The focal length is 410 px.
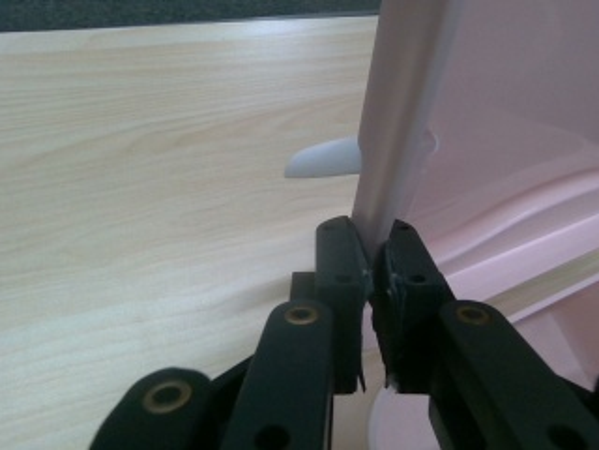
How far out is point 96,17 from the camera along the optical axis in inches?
42.27

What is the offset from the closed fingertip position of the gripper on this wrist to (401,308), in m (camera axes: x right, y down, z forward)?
(0.004, 0.009, -0.034)

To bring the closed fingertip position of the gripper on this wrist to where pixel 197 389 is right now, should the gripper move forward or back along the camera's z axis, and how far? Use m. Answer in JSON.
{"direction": "back", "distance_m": 0.053}

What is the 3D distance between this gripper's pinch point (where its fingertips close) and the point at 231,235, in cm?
18.8

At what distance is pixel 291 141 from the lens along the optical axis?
0.33m

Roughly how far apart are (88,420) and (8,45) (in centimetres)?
27.0

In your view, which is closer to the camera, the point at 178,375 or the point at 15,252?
the point at 178,375

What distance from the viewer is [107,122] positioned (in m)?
0.30

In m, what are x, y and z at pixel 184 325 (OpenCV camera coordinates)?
(-0.073, 0.064, 0.263)

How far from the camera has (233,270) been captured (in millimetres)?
281

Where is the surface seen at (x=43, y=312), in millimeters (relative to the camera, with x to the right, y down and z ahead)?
(-153, 52, 252)

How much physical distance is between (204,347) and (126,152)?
0.15m

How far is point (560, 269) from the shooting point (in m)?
0.33

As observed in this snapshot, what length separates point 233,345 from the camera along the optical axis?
0.867ft

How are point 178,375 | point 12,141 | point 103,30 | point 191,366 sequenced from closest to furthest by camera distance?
point 178,375 < point 191,366 < point 12,141 < point 103,30

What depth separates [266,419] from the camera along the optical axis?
52mm

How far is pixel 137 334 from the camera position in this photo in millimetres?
256

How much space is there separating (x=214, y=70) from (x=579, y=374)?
1.230 feet

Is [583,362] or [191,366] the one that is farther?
[583,362]

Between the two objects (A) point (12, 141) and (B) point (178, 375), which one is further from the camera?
(A) point (12, 141)

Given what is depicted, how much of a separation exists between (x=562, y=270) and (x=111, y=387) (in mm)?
348

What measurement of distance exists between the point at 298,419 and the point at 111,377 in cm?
23.3

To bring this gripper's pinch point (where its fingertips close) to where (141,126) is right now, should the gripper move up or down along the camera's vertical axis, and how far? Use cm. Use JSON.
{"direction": "up", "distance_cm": 8.0}

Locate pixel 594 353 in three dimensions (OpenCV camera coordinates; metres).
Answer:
(0.221, 0.096, 0.291)

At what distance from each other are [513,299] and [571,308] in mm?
42

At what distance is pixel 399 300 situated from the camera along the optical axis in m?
0.08

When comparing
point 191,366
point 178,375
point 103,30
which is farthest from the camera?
point 103,30
